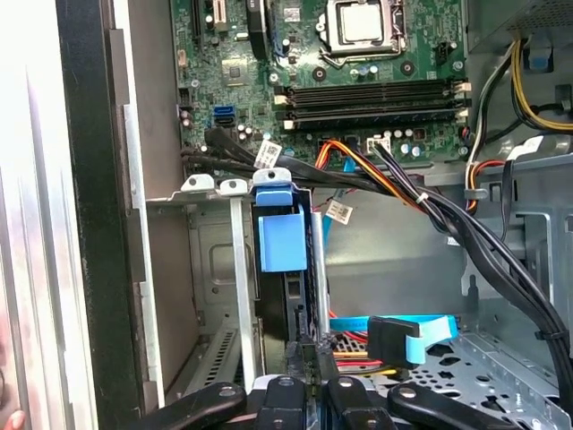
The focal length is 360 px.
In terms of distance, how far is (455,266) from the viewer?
1.063 feet

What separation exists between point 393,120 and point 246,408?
0.249 metres

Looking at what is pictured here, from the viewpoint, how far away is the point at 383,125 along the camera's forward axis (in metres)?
0.293

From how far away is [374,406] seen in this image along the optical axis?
0.097 m

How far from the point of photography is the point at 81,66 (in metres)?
0.141

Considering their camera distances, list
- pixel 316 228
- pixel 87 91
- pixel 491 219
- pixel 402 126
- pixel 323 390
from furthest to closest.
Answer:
pixel 402 126
pixel 491 219
pixel 316 228
pixel 87 91
pixel 323 390

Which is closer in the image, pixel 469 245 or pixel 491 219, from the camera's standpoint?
pixel 469 245

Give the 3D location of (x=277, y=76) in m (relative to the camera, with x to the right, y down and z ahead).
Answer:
(-0.007, -0.120, 0.297)

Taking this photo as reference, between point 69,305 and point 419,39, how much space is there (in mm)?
389

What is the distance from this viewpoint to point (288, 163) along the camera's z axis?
9.20 inches

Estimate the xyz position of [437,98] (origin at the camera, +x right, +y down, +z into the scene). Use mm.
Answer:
(126, -100, 294)

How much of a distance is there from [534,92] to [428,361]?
0.251 m

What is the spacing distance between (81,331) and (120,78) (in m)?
0.268

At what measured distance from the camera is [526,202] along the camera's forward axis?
0.775ft

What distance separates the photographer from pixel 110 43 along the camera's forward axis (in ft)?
0.476

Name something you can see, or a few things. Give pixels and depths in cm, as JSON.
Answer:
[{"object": "drive cage", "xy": [209, 269], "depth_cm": 31.6}, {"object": "motherboard", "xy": [332, 64], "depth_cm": 29.6}, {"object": "open computer case", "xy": [98, 223], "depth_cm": 14.4}]

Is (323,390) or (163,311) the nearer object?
(323,390)

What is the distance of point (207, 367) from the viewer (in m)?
0.236
